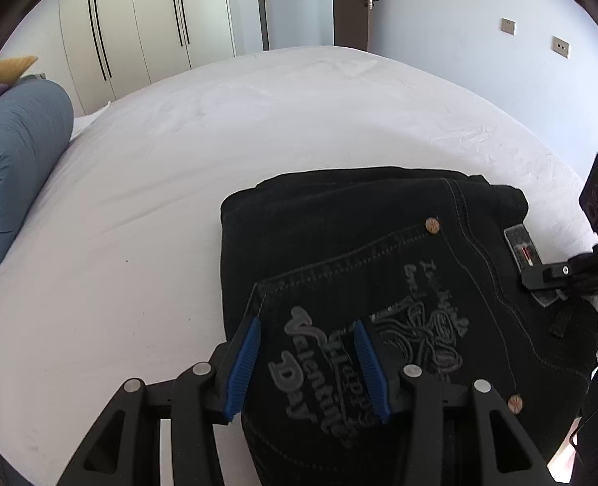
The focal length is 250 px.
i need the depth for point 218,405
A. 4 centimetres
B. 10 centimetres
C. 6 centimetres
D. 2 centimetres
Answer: C. 6 centimetres
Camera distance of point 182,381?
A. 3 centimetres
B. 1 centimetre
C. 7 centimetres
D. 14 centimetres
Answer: C. 7 centimetres
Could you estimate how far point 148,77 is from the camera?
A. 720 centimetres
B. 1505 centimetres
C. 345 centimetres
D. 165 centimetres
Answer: D. 165 centimetres
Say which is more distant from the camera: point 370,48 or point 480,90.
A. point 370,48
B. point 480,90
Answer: A. point 370,48
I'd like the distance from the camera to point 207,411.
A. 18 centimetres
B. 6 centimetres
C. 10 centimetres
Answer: B. 6 centimetres
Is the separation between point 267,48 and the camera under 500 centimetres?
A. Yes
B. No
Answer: A. Yes
